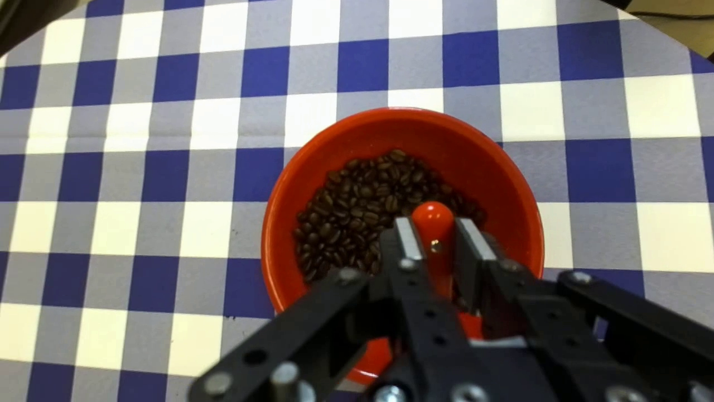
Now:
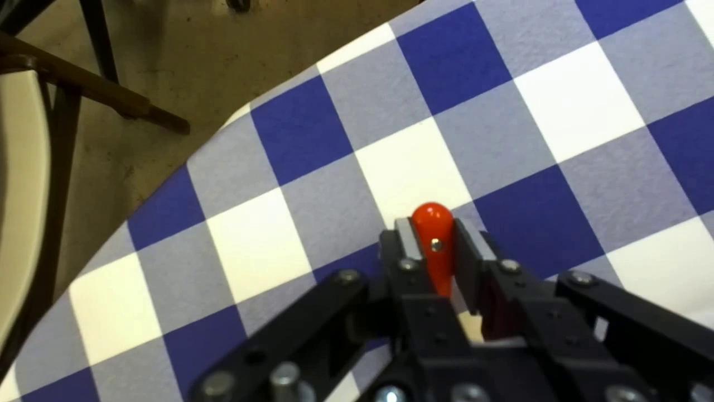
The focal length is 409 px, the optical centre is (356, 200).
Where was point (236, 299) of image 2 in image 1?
[120, 57]
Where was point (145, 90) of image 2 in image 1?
out of view
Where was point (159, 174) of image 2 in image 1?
hidden
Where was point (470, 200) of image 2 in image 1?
[244, 47]
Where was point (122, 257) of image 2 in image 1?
[80, 18]
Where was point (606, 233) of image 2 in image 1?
[294, 85]
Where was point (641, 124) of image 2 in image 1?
[338, 39]
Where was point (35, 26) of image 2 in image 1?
out of view
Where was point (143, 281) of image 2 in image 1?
[83, 33]
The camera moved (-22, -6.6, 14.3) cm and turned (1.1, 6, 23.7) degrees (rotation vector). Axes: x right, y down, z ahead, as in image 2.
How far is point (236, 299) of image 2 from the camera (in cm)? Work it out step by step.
Match in image 1: (120, 57)
Lens distortion: small
With the camera's turn undone = (120, 57) rotated by (-1.1, -6, -23.7) degrees = (21, 178)
Shift in x = 21 − 236 = -215 px
Pixels from centre = 21 − 356 = -335 px
Depth = (focal length × move right − pixels from centre × move ahead) ÷ shift = (409 × (-22) − (-335) × 14.3) ÷ (-215) = (-8998 − (-4790.5)) ÷ (-215) = -4207.5 ÷ (-215) = 19.6 cm
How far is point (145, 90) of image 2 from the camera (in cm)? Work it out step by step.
Match in image 1: out of view, so can't triangulate
Estimated depth ≈ 102.4 cm
